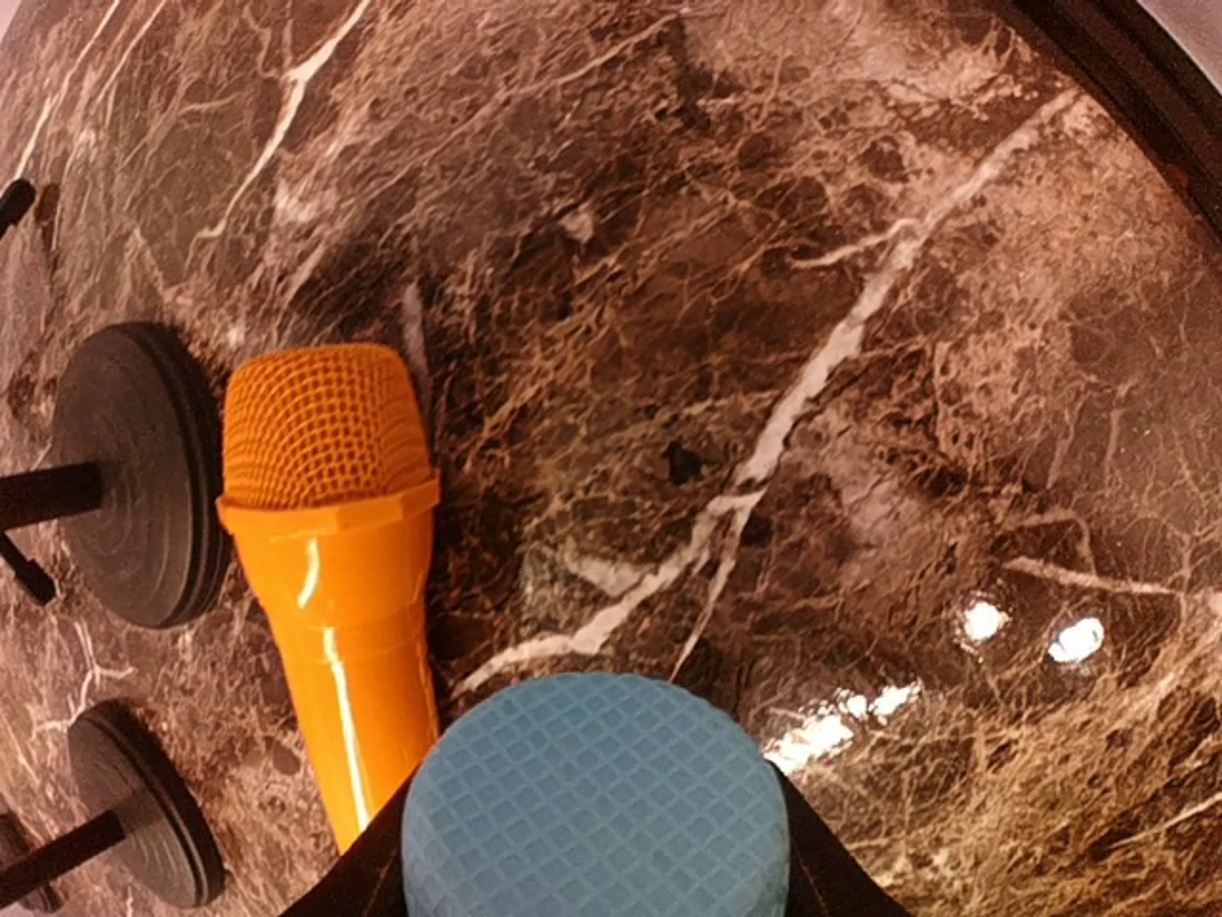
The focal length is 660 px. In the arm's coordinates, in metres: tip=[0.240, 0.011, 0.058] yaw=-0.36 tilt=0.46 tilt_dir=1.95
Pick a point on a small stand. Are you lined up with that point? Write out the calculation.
Small stand: pixel (149, 820)
Spot straight below the gripper: (667, 667)
Gap right in the picture ≈ -0.219 m
Gap up in the picture ≈ -0.116 m
Picture right, in the arm's axes = (cos(yaw), sin(yaw)) = (cos(-0.36), sin(-0.36)) = (0.936, -0.352)
Picture up, in the arm's axes = (-sin(yaw), cos(yaw)) = (0.352, 0.936)
Move = gap right × picture right + gap up × picture up = -0.219 × (0.936, -0.352) + (-0.116) × (0.352, 0.936) = (-0.246, -0.031) m
Goal = tip + move = (0.240, 0.011) + (-0.246, -0.031) = (-0.006, -0.020) m
Length of the move = √((-0.246)² + (-0.031)²) = 0.248 m
Lined up (within 0.02 m)? 0.248 ≥ 0.02, so no
